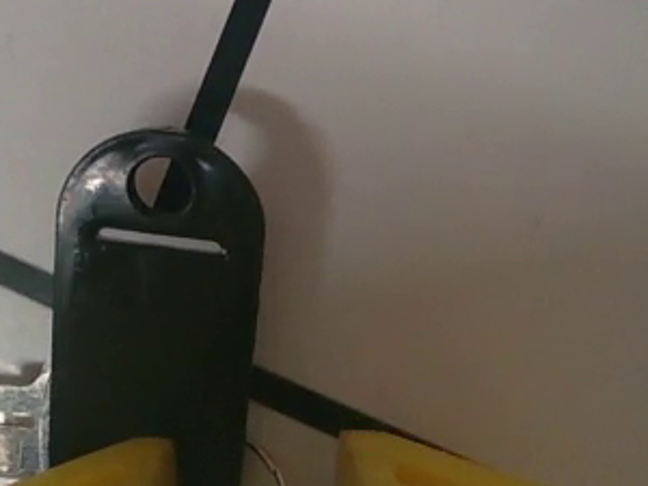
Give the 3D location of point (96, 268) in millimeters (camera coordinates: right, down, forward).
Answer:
(-25, 3, 91)

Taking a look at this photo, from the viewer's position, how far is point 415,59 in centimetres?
9.3

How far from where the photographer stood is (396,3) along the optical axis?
9.3cm

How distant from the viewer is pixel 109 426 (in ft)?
0.311

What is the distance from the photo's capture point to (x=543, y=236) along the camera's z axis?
9.5 centimetres

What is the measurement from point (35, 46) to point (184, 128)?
20 millimetres

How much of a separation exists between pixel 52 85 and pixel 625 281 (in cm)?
6.7

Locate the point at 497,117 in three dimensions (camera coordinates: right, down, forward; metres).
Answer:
(0.019, -0.014, 0.094)

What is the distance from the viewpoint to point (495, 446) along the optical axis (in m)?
0.098

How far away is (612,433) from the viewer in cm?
9.7

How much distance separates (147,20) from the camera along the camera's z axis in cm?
9.4

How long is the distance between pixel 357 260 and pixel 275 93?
0.068 feet

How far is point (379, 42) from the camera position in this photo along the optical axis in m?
0.093

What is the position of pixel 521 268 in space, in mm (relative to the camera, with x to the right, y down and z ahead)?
(21, 3, 96)

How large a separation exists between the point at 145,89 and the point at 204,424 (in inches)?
1.50

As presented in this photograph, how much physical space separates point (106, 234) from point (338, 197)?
0.026 meters

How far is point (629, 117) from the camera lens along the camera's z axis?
0.093 m
